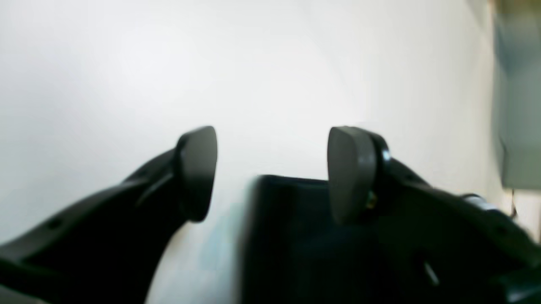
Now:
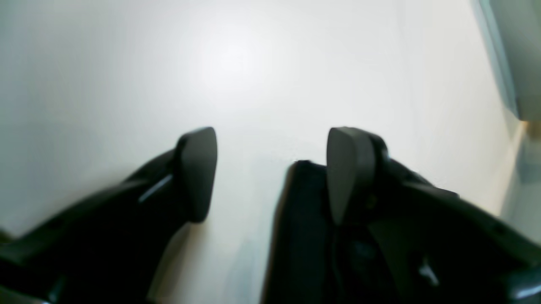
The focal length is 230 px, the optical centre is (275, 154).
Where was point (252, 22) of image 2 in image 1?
out of view
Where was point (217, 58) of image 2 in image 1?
out of view
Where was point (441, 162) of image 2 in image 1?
[388, 102]
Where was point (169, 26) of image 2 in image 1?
out of view
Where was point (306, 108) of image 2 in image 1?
[77, 122]
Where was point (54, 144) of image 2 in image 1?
out of view
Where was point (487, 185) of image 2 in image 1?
[459, 103]
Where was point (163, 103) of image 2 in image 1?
out of view
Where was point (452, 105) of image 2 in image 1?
[381, 17]
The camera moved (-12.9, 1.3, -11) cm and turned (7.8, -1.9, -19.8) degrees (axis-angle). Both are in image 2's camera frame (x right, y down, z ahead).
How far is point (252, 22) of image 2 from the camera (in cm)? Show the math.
Match in image 1: out of view, so can't triangulate
Estimated depth ≈ 21.3 cm
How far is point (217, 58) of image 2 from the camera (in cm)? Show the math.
Match in image 1: out of view, so can't triangulate
Estimated depth ≈ 19.7 cm
